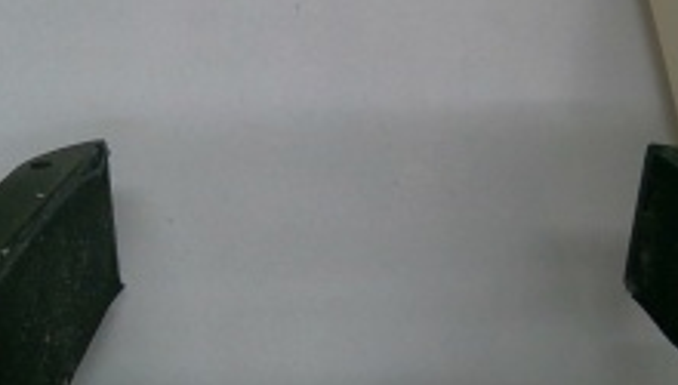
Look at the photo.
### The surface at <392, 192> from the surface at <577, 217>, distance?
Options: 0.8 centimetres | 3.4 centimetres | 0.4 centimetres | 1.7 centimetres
3.4 centimetres

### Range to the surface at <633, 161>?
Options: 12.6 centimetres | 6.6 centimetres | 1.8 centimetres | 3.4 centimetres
12.6 centimetres

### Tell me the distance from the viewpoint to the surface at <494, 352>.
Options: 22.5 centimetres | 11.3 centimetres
11.3 centimetres

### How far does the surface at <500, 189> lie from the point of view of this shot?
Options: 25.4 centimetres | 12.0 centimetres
12.0 centimetres

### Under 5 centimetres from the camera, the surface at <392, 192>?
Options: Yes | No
No

